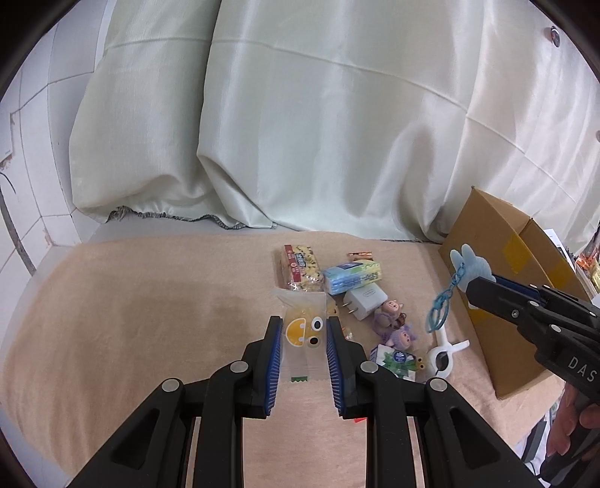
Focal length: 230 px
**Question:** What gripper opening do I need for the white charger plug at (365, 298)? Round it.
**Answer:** The real width of the white charger plug at (365, 298) is roughly 5 cm.

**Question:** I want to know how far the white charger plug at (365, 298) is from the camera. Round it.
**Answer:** The z-distance from the camera to the white charger plug at (365, 298) is 28 cm.

